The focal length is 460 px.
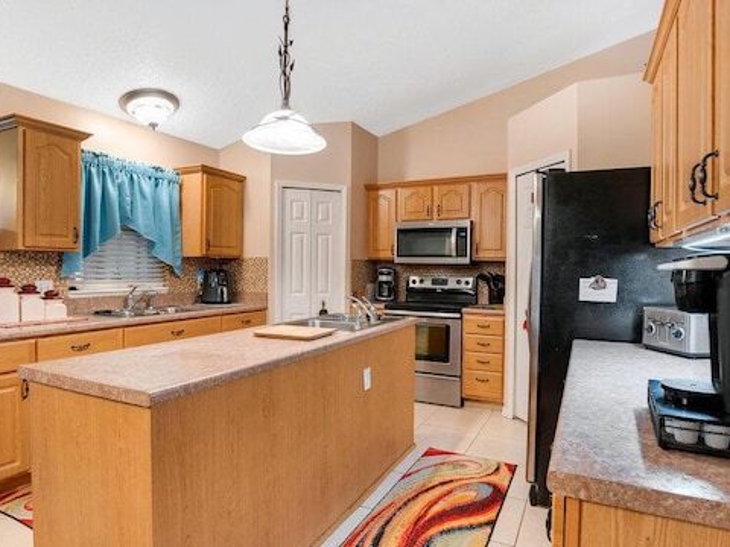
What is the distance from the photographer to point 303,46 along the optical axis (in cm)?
332

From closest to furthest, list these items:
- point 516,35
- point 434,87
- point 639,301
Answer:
point 639,301 → point 516,35 → point 434,87

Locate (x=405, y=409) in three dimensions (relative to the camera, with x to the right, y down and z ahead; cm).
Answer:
(26, 89, 298)

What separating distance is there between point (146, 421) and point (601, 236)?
204 centimetres

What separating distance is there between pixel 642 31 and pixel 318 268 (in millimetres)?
3380

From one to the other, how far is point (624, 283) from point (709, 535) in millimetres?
1638

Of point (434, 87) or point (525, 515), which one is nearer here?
point (525, 515)

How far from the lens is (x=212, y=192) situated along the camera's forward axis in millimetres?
4264

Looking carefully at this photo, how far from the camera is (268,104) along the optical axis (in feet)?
13.0

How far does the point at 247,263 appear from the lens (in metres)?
4.62

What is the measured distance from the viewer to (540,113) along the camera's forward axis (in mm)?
3518

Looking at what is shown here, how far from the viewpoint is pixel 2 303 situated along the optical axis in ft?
8.83

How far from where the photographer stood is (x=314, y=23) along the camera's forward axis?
3.05 metres

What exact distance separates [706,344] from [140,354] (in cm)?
210

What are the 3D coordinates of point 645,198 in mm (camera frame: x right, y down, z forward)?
(1287, -346, 2121)

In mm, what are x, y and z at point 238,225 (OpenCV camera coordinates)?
(-1275, -482, 4545)

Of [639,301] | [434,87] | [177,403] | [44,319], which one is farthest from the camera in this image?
[434,87]

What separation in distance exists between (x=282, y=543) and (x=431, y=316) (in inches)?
104

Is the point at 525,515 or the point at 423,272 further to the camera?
the point at 423,272

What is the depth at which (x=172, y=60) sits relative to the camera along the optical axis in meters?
3.14

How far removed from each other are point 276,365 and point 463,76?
11.0 feet

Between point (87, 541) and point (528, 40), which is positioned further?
point (528, 40)

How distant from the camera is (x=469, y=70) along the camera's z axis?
3.93 meters
